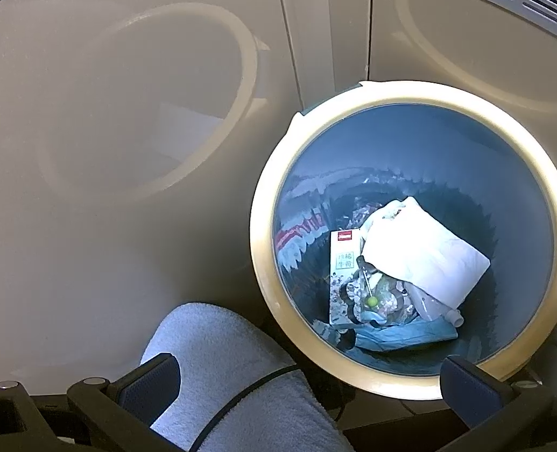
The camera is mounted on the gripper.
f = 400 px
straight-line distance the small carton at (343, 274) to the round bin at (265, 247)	224 millimeters
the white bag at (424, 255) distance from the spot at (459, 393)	403 millimeters
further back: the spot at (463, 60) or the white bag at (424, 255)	The white bag at (424, 255)
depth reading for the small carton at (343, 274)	536 millimeters
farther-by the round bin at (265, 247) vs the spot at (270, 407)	88 millimeters
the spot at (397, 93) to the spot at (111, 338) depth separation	70 millimeters
